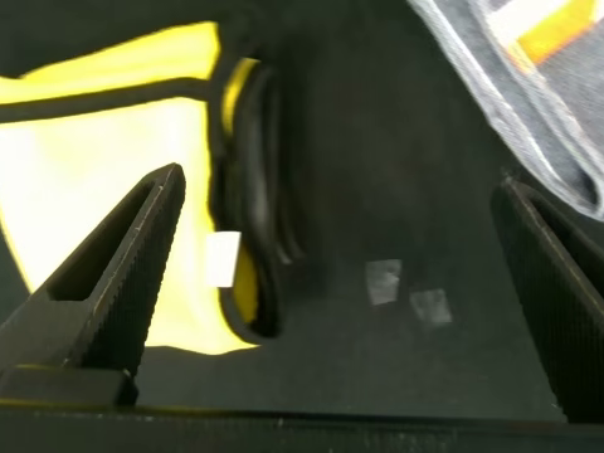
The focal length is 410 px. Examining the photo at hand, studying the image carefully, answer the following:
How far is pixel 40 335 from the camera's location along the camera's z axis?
0.224 feet

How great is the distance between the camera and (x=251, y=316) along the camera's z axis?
0.19m

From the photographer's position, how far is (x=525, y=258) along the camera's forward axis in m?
0.10

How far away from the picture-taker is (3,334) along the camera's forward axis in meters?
0.07

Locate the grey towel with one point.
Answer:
[584, 113]

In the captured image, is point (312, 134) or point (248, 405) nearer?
point (312, 134)

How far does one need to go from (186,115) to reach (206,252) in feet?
0.22

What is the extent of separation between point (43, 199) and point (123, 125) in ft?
0.19

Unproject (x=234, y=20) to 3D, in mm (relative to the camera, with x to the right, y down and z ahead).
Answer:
(-31, -94, 184)

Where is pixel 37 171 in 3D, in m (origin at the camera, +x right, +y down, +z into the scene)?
(-0.132, -0.027, 0.201)

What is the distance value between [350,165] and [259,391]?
15.6cm

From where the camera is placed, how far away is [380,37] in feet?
0.73

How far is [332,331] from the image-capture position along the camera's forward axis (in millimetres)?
256

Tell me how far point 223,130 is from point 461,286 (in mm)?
169

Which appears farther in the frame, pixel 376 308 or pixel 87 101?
pixel 376 308

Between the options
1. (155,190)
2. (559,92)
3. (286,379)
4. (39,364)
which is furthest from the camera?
(286,379)

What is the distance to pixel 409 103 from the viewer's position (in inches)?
9.01

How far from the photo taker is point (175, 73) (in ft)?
0.64
